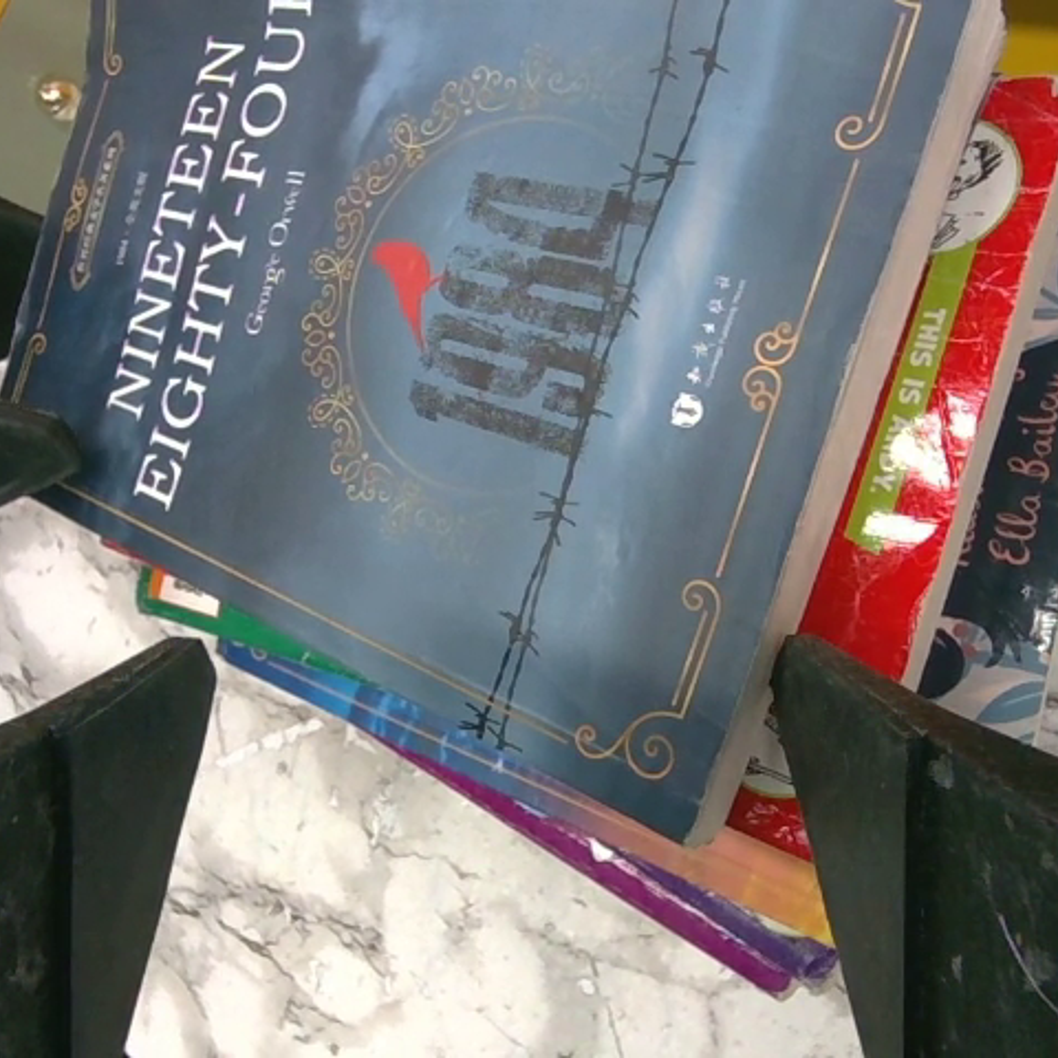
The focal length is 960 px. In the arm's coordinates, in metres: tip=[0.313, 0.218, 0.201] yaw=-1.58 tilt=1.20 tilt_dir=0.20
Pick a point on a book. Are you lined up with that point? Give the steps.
Book: pixel (448, 274)
Spot straight below the gripper: (518, 661)
Error right in the image ≈ -0.008 m
Error up in the image ≈ 0.068 m
Image right, in the arm's axes = (cos(yaw), sin(yaw)) = (cos(-1.58), sin(-1.58)) = (-0.009, -1.000)
Image up, in the arm's axes = (-sin(yaw), cos(yaw)) = (1.000, -0.009)
Move = error right · image right + error up · image up = -0.008 · (-0.009, -1.000) + 0.068 · (1.000, -0.009) = (0.068, 0.007) m
Target = tip + move = (0.313, 0.218) + (0.068, 0.007) = (0.381, 0.225) m
Length of the move = √(0.068² + 0.007²) = 0.068 m
Lined up (within 0.02 m)? 0.068 ≥ 0.02, so no
